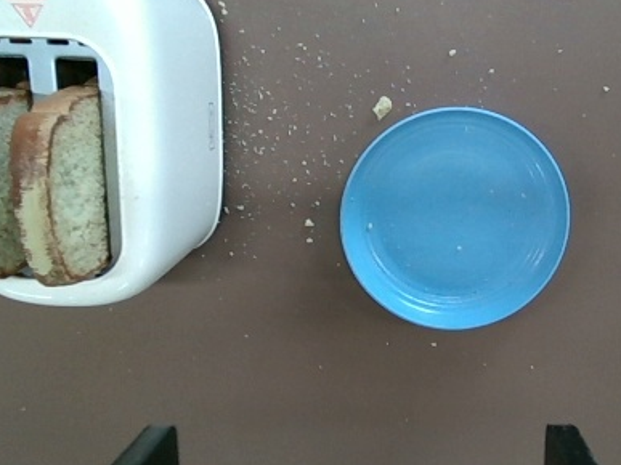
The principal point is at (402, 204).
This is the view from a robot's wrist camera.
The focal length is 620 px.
Prompt: Tell me where the toaster is, measured from the fingertips: x, y, z in inches, camera axes x right, y down, z forward.
Response: (-7.8, -6.7, 7.8)

